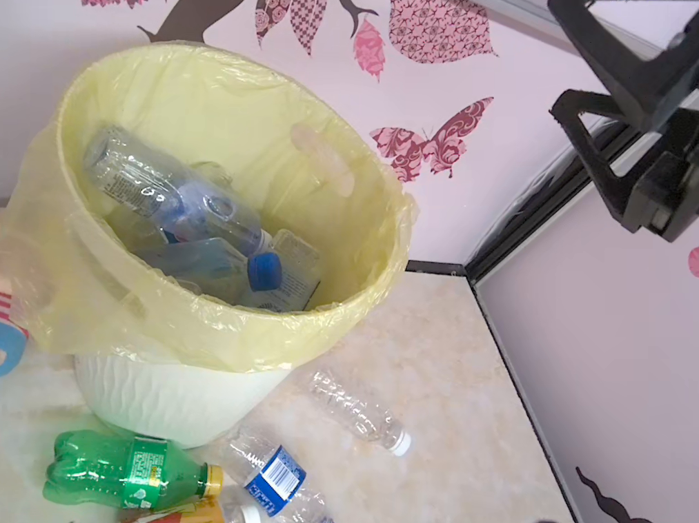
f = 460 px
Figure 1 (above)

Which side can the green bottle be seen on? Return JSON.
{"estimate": "left"}
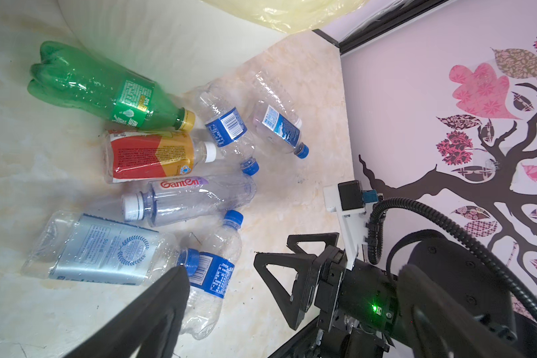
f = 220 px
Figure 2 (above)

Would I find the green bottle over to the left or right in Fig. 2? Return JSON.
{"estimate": "left"}
